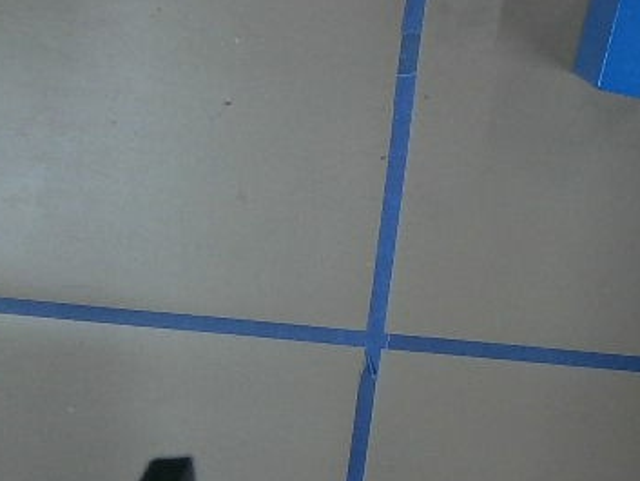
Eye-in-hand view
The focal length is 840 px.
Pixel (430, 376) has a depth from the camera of 0.50 m.
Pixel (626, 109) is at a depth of 0.44 m.
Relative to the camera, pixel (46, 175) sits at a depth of 0.47 m.
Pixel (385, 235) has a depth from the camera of 0.47 m.
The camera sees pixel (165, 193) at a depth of 0.47 m.
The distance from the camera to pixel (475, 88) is 0.44 m.
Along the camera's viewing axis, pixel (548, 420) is 0.51 m out.
